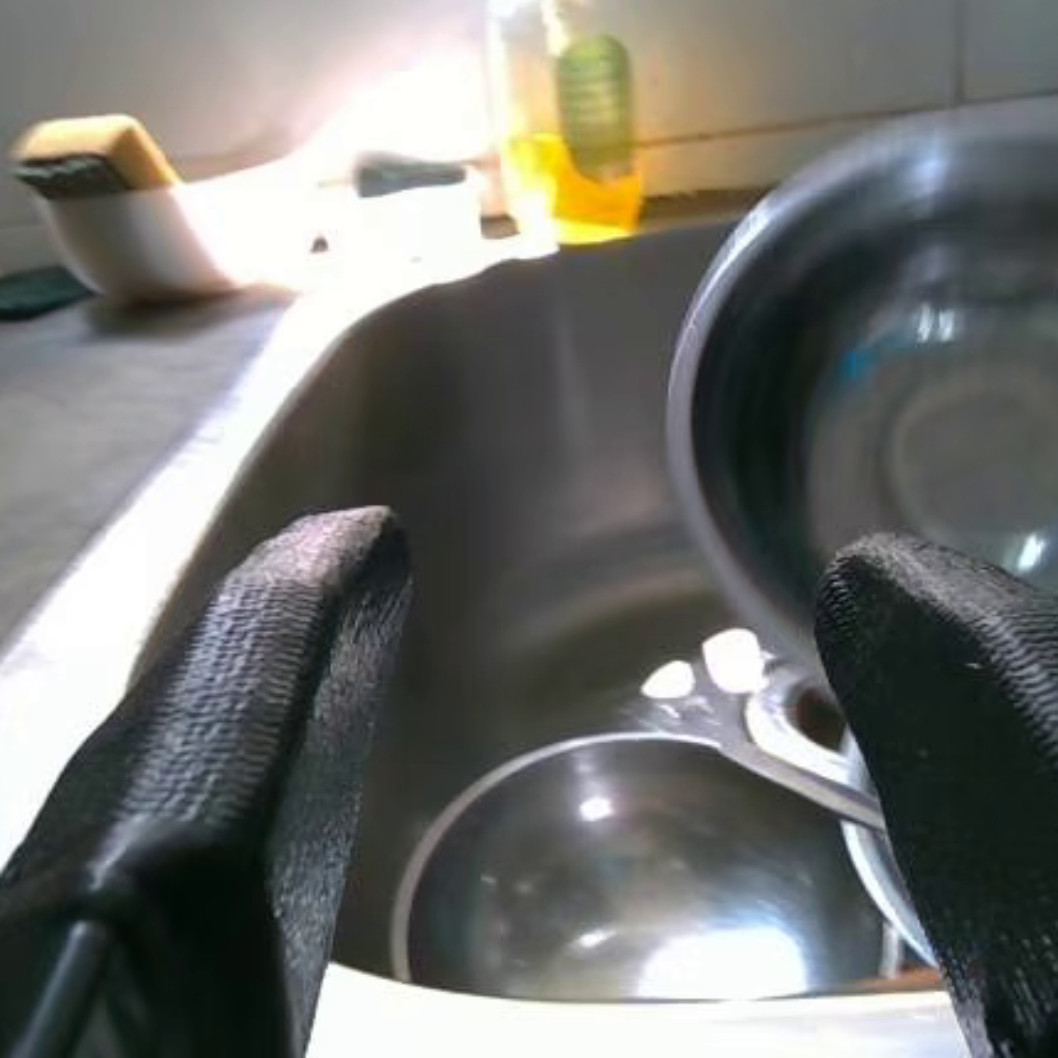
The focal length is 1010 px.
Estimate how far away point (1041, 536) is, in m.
0.210
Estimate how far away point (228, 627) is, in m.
0.070
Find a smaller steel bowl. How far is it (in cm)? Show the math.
Location: (615, 898)
Opposite edges: (425, 871), (852, 871)
Span in pixels = 852 − 425 = 427 px
Physical span ≈ 13.4 cm
Distance from the camera = focal length × physical span / span in pixels = 1010 × 13.4 / 427 = 31.7 cm
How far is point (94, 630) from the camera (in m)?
0.214
